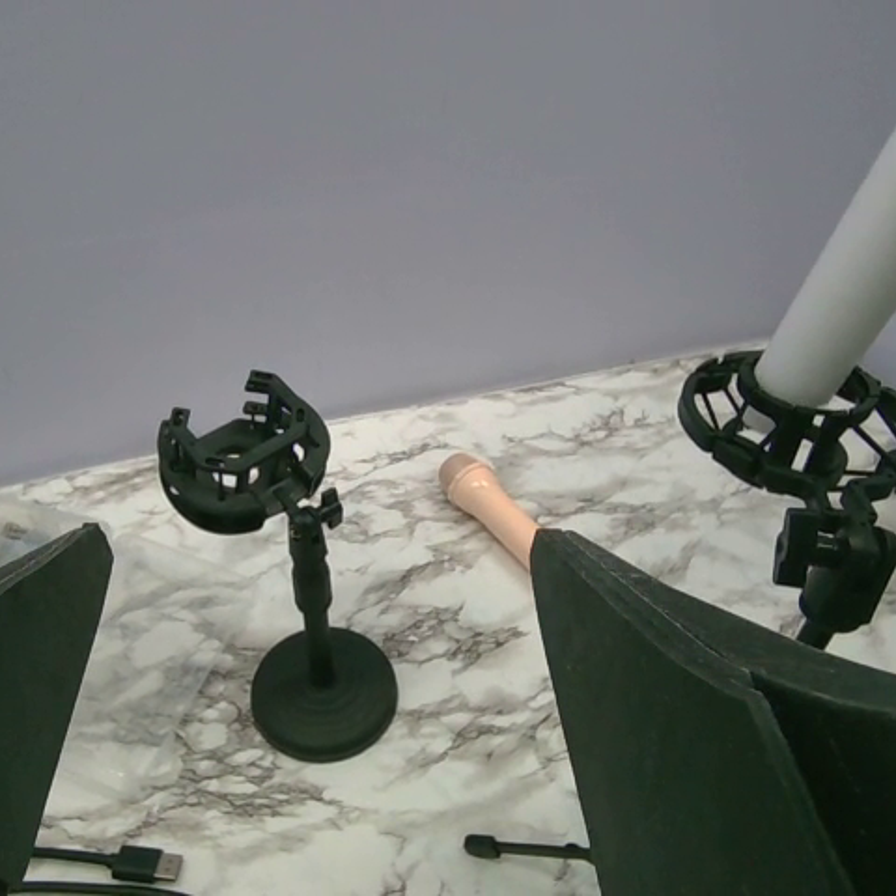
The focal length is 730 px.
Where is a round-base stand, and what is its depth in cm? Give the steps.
Pixel: (310, 723)
Endpoints: (253, 706), (397, 685)
Size in pixels = sqrt((397 - 253)**2 + (706 - 685)**2) = 146 px
True size ~ 10.7 cm
Depth = focal length * true size / size in pixels = 730 * 10.7 / 146 = 53.5 cm
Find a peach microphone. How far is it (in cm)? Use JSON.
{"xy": [469, 480], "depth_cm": 67.5}
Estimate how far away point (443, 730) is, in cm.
52.4
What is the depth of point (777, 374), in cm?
28.5
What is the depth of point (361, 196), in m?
0.689
